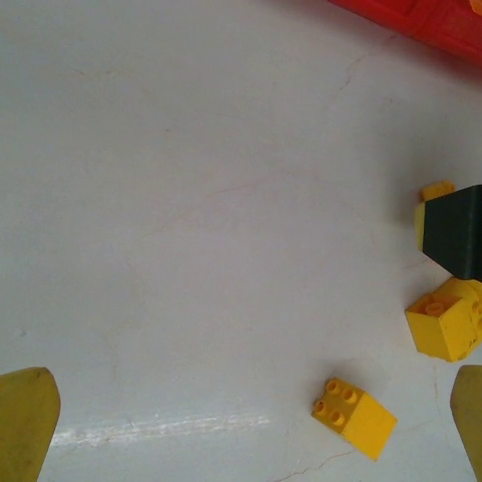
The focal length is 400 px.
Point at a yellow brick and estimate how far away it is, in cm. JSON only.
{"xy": [345, 409], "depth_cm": 25.1}
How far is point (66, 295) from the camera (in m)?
0.201
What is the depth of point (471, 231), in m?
0.235
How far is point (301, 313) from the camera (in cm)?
26.6
